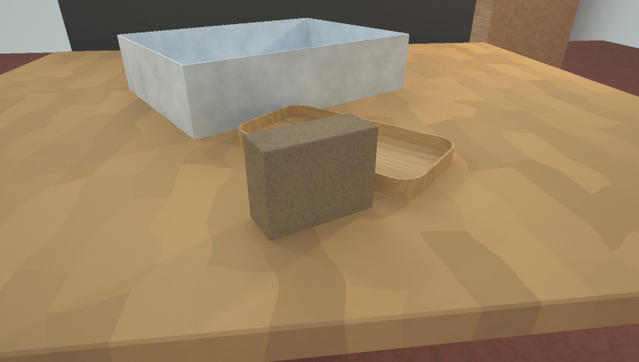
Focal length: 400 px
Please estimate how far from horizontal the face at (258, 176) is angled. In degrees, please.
90
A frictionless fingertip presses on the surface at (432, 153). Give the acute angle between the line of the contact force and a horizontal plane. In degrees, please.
89
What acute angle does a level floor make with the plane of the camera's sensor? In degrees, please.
62
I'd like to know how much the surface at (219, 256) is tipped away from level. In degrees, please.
0
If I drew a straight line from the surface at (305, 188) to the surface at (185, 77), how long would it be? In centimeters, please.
23.8
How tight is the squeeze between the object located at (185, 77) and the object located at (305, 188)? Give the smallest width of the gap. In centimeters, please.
19.4
